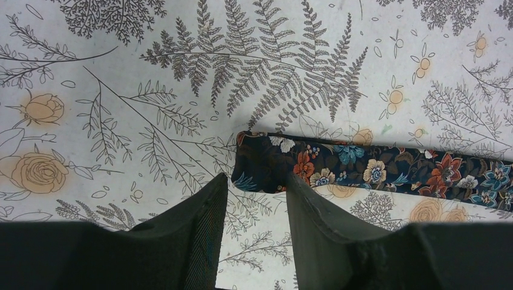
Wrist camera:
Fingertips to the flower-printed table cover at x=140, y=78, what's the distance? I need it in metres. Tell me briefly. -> Distance is 0.096 metres.
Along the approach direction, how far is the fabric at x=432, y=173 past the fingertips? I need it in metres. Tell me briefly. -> Still 0.046 metres.
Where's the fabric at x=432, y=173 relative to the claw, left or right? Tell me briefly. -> Right!
